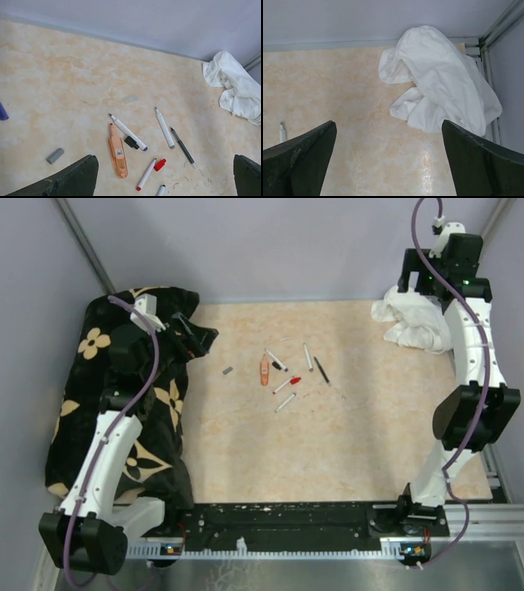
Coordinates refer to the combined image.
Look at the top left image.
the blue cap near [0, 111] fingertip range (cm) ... 36.0
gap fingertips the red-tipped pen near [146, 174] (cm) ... 35.5
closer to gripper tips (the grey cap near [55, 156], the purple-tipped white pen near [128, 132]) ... grey cap
